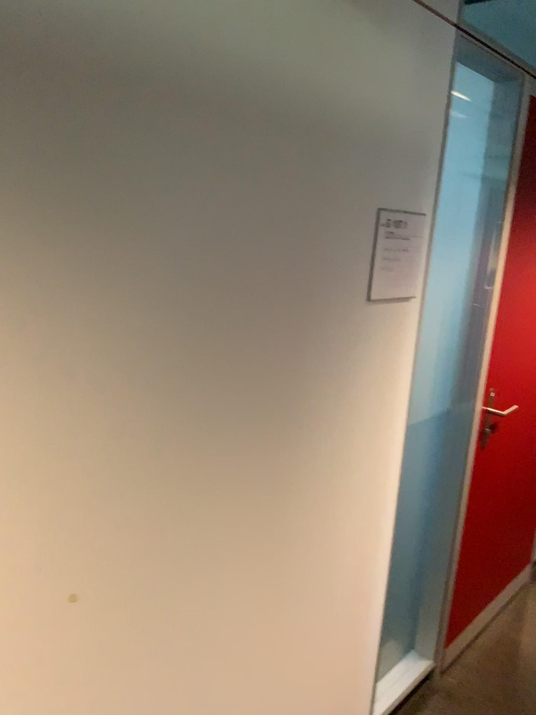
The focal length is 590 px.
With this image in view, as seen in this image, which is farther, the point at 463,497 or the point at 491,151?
the point at 463,497

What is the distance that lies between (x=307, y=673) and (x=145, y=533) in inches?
32.2

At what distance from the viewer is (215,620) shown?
4.01 ft

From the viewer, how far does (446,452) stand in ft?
6.82

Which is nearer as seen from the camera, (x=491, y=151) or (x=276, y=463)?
(x=276, y=463)

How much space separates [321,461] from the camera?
1.39m

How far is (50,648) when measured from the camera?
3.03 feet

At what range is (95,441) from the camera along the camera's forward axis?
91 centimetres

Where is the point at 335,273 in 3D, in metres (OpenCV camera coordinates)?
(0.15, -0.17, 1.30)

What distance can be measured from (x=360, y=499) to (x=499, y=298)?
88 cm

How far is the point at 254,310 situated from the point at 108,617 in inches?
23.4

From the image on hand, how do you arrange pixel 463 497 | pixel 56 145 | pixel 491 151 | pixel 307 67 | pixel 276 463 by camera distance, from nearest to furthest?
pixel 56 145, pixel 307 67, pixel 276 463, pixel 491 151, pixel 463 497

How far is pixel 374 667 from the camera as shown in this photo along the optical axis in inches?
78.9

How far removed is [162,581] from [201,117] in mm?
808

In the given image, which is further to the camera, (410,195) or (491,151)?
(491,151)

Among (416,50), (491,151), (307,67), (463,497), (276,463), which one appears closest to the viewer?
(307,67)

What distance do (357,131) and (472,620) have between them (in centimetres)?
220

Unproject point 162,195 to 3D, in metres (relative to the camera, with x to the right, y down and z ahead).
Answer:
(-0.16, -0.24, 0.92)

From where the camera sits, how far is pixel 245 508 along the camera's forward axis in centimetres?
123

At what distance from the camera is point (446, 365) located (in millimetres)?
2014

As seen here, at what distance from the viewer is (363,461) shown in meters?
1.54

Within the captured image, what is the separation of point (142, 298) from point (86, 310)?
0.10m

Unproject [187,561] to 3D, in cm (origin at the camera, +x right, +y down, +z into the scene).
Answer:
(-15, 40, 112)
